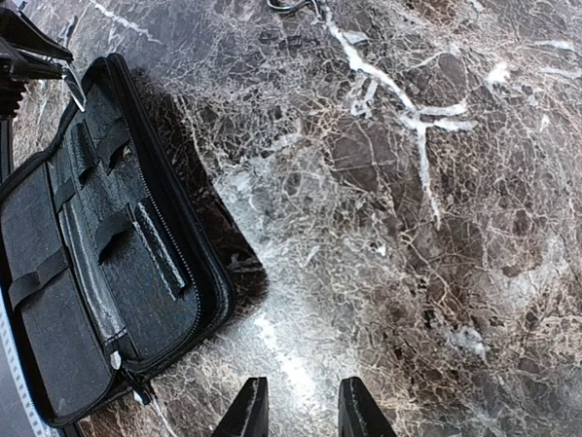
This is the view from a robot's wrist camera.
Which side of the image, right or left, is farther from the black case at pixel (115,284)?
Right
Which side edge of the frame is the black case at pixel (115,284) closest to: left or right?
Left
